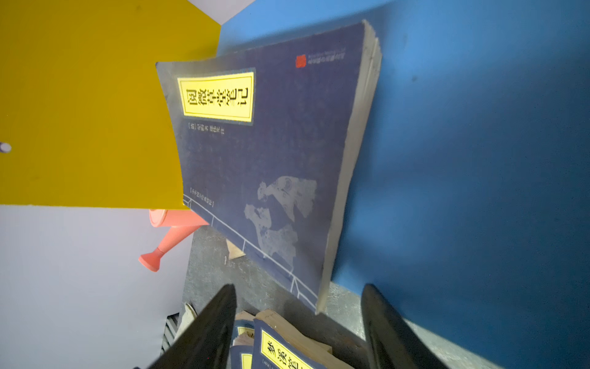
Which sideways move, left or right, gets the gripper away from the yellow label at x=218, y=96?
right
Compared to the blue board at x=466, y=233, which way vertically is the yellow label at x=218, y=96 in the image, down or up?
up
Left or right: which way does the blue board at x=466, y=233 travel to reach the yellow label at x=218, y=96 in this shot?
left
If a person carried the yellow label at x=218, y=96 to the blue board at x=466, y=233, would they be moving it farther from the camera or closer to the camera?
closer
